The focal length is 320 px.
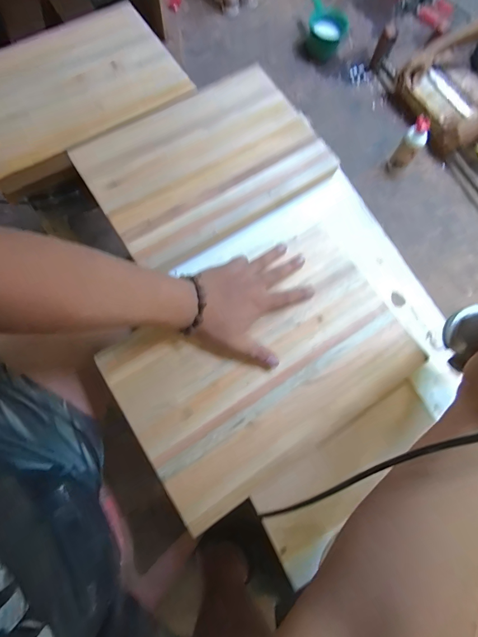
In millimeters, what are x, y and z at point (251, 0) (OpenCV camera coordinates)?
(52, -1381, 1402)

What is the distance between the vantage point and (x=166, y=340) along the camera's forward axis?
42.9 cm

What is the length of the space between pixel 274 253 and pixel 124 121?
36.5cm

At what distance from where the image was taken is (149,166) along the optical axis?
0.526 m

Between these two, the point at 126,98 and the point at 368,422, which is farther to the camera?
the point at 126,98

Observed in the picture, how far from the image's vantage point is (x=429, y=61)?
1.211 meters

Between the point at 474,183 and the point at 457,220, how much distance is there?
17.5 cm

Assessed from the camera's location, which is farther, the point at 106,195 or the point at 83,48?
the point at 83,48

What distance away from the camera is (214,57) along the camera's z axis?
1.373m

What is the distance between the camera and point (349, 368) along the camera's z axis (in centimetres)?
43.6

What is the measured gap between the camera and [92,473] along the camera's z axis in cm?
45.4

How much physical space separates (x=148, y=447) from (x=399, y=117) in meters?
1.508

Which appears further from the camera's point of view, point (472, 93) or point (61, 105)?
point (472, 93)

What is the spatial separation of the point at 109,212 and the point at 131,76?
30.0 cm

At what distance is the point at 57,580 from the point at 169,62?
0.785 meters

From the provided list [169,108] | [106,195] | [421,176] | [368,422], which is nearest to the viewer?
[368,422]

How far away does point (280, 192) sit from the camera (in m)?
0.535

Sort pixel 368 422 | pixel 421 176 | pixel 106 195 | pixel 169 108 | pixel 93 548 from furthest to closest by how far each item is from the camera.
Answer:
pixel 421 176 → pixel 169 108 → pixel 106 195 → pixel 368 422 → pixel 93 548

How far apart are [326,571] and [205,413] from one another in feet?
0.660

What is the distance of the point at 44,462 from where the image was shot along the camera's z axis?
1.303ft

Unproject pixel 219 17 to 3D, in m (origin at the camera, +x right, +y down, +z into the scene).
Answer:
(-0.083, -1.293, 1.383)

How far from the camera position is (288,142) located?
553 millimetres

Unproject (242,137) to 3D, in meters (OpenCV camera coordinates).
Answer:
(0.005, -0.310, 0.552)
